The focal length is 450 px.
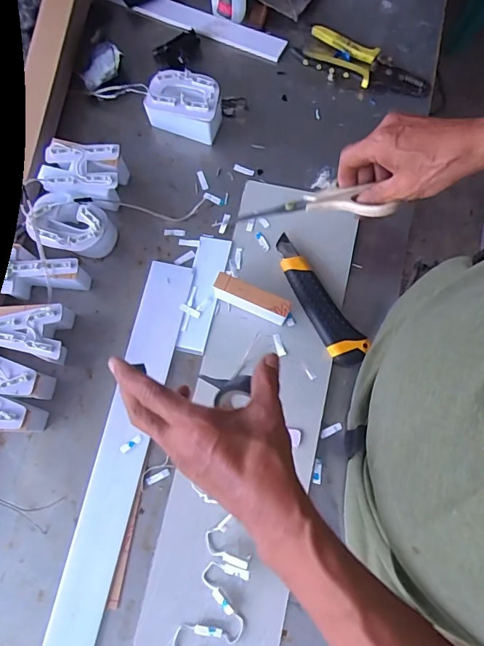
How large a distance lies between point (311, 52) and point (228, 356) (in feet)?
1.305

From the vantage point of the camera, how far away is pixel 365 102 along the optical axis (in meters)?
0.569

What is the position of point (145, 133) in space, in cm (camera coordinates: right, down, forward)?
(-12.2, -23.9, 57.0)

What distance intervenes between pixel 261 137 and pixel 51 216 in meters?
0.267

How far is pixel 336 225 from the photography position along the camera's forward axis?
506 mm

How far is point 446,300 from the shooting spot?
1.097 feet

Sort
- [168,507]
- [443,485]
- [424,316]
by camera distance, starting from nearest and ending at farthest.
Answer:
[443,485] → [424,316] → [168,507]

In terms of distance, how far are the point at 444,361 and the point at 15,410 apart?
0.394 m

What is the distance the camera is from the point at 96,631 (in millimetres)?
439

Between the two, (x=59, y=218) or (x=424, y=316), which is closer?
(x=424, y=316)

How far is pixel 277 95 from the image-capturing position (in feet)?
1.866

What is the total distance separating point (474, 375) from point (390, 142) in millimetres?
239

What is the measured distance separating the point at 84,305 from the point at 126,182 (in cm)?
15.9

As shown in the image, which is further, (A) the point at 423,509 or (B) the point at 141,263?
(B) the point at 141,263

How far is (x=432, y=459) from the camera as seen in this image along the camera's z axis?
0.273 metres

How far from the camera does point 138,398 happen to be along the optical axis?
341 millimetres

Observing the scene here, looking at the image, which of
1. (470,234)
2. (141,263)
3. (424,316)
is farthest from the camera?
(470,234)

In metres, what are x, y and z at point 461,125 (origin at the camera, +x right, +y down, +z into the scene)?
(0.186, -0.167, 0.383)

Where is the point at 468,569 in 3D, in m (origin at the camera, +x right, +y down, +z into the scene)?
(0.126, 0.137, 0.252)

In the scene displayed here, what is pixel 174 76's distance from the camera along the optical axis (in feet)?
1.716

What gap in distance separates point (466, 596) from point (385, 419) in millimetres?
111

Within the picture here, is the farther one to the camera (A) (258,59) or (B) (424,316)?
(A) (258,59)

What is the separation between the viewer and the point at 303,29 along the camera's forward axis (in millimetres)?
579
